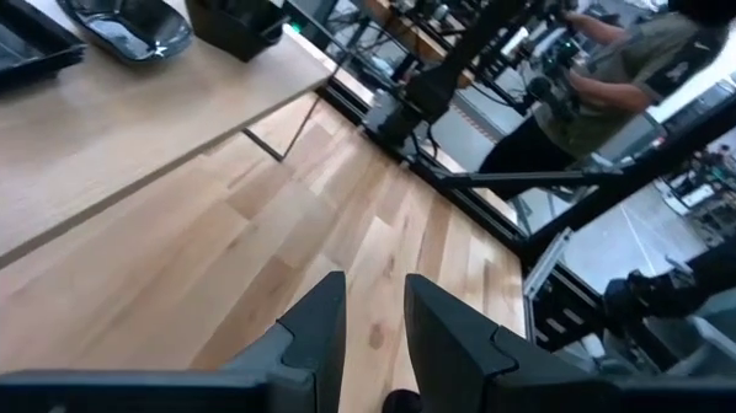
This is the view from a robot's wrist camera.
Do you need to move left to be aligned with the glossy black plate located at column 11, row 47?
Yes
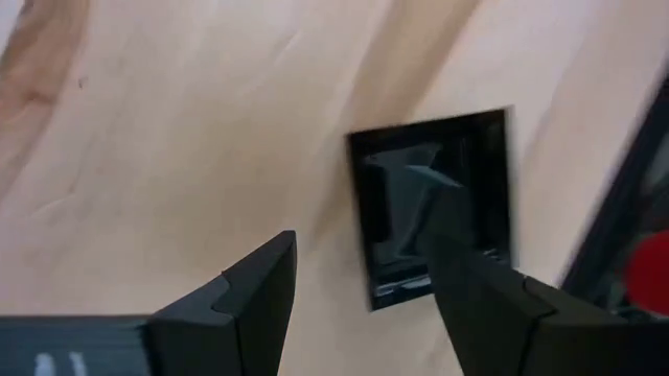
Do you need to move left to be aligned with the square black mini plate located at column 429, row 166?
No
